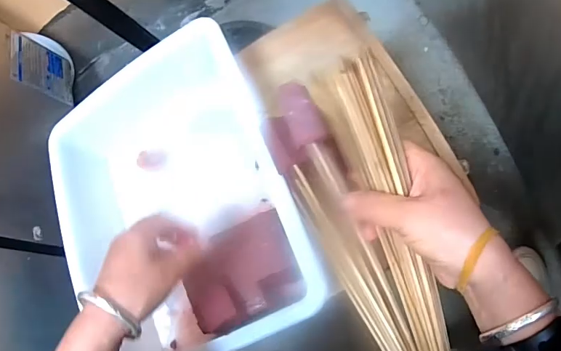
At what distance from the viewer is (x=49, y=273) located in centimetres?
65.7

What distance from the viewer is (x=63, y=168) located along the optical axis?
532 mm

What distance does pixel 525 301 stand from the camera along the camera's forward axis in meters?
0.240

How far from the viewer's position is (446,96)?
0.855 meters

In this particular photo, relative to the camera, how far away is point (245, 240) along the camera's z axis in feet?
1.476

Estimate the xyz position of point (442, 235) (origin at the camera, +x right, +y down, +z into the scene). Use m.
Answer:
(0.100, 0.035, 0.263)

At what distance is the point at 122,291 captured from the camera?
1.038 feet

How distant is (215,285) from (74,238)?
194 millimetres

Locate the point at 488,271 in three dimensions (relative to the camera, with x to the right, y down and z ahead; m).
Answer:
(0.126, 0.054, 0.245)

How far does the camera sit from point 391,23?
36.82 inches

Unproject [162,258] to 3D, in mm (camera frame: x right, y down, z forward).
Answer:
(-94, 64, 343)

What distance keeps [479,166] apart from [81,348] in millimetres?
737

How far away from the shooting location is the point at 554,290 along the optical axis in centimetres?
67.7

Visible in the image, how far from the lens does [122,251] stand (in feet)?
1.110
